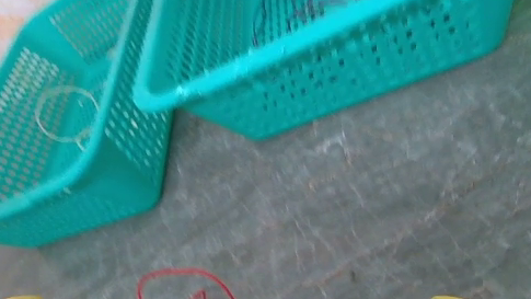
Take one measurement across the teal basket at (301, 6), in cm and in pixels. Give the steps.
Actual size ≈ 25.0 cm
Opposite edges: (151, 17), (508, 17)
Size in the image = 508 - 151 = 357 px
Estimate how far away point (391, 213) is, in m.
0.261
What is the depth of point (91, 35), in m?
0.594
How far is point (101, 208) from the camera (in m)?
0.364
